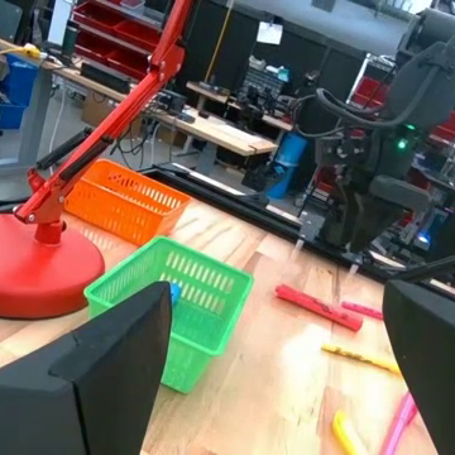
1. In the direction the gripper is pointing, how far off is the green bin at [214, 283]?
About 29.7 cm, forward only.
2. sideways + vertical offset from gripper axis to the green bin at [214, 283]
Move 4.4 cm to the left and 14.7 cm down.
